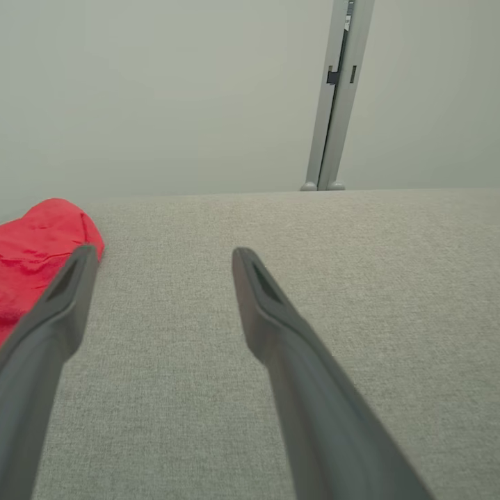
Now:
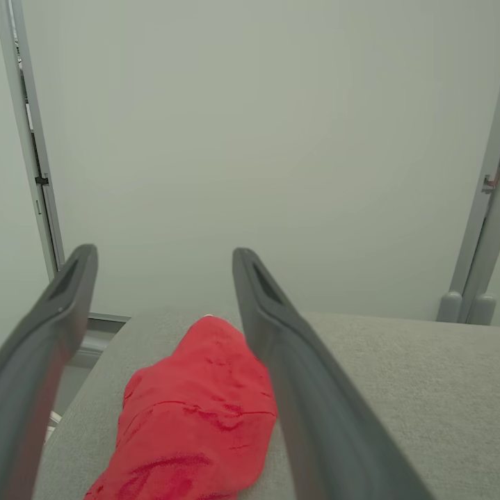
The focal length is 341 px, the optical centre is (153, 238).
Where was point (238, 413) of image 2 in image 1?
[44, 258]
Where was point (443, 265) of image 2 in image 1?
[299, 158]
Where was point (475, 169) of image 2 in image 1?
[320, 60]
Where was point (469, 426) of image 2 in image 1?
[267, 251]
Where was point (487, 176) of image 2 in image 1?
[331, 67]
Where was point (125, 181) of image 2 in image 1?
out of view
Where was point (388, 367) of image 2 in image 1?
[211, 220]
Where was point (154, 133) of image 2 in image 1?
[9, 34]
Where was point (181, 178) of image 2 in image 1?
[46, 85]
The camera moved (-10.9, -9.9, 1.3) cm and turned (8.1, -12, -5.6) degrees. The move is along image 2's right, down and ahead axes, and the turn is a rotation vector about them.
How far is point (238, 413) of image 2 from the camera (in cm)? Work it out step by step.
In image 1: (44, 258)
Lens distortion: small
With the camera's turn undone = (44, 258) rotated by (-8.1, 12, 5.6) degrees = (114, 298)
Parallax in x = 114 − 238 = -124 px
Pixels from centre = 114 − 153 = -39 px
Depth = (focal length × move right − pixels from centre × move ahead) ÷ parallax = (341 × (-10.9) − (-39) × 1.3) ÷ (-124) = (-3716.9 − (-50.7)) ÷ (-124) = -3666.2 ÷ (-124) = 29.6 cm
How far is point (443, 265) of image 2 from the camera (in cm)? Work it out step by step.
In image 1: (299, 158)
Lens distortion: too large to triangulate
Depth ≈ 72.4 cm
